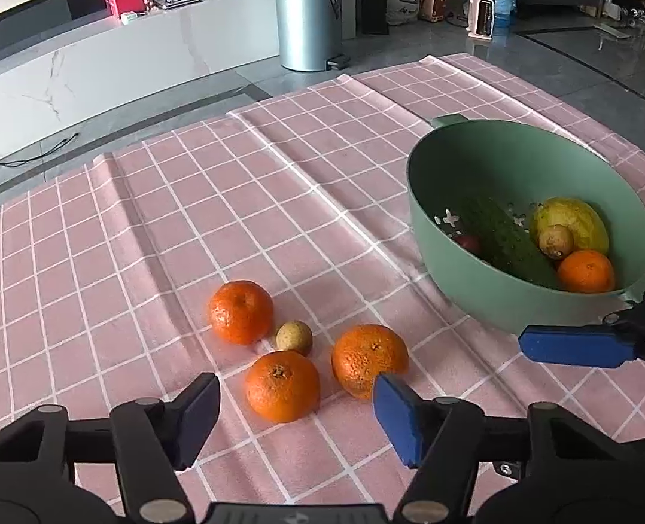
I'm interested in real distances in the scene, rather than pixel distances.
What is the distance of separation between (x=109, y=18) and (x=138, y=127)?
52.1 centimetres

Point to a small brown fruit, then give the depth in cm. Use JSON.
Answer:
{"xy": [294, 337], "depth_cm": 27.5}

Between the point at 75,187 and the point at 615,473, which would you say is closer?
the point at 615,473

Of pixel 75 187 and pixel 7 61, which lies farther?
pixel 7 61

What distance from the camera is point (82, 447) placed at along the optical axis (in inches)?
3.16

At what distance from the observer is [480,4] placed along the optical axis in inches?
71.45

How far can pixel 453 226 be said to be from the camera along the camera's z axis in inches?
14.76

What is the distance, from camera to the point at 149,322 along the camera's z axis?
30.8 centimetres

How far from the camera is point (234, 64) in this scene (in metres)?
1.63

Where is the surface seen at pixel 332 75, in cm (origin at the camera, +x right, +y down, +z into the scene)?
(4.5, -69.4, 155.8)

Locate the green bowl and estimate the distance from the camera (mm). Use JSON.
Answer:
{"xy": [527, 170], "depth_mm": 366}

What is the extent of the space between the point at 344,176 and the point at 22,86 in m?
1.38

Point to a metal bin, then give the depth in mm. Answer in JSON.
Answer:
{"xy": [309, 17], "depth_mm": 1422}

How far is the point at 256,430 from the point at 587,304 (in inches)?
8.33

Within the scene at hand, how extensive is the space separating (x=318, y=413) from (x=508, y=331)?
138 mm

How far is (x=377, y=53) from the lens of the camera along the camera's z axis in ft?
5.67

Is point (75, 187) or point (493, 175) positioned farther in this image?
point (75, 187)

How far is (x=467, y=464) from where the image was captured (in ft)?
0.23

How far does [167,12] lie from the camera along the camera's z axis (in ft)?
4.41

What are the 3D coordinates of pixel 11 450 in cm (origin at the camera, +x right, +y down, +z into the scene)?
(-6.2, 3.7, 6.7)
